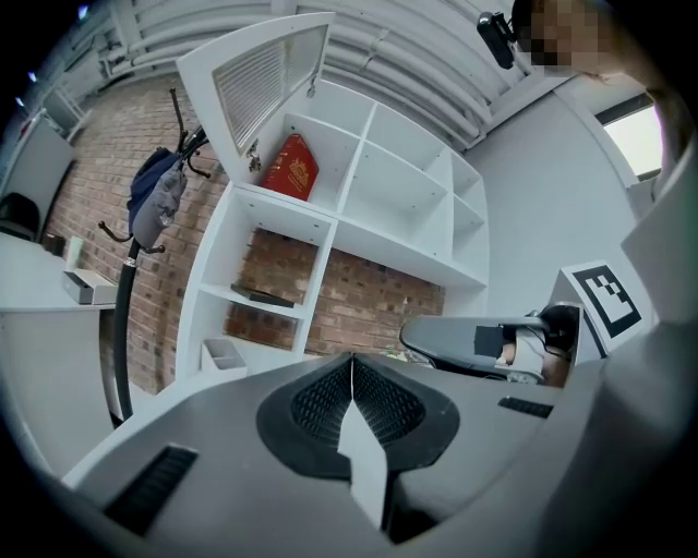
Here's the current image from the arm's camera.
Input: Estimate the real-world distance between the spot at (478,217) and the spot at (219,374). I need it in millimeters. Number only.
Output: 1151
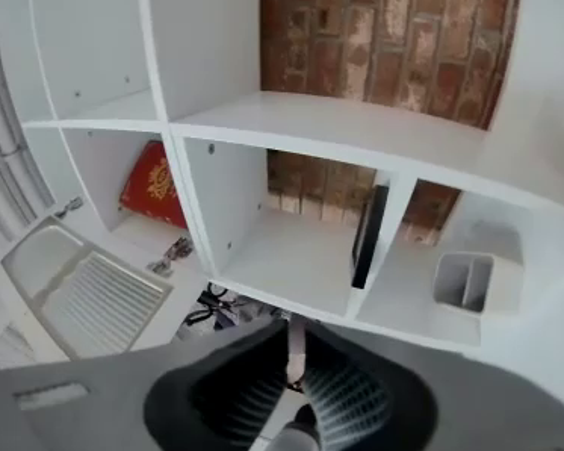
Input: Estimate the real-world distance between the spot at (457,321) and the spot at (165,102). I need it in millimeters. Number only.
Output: 560
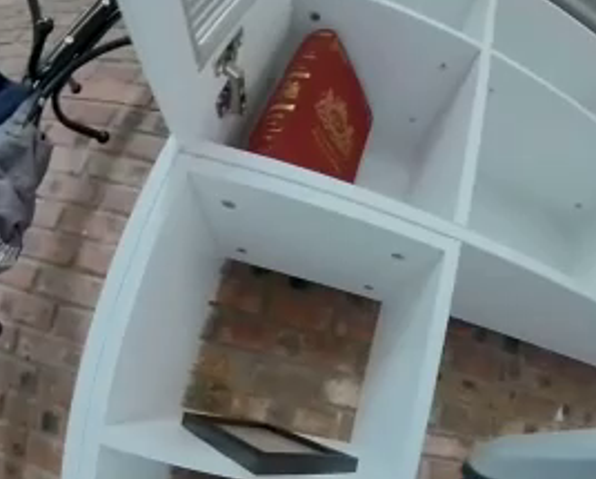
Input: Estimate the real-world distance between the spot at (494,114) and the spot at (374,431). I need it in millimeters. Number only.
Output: 561
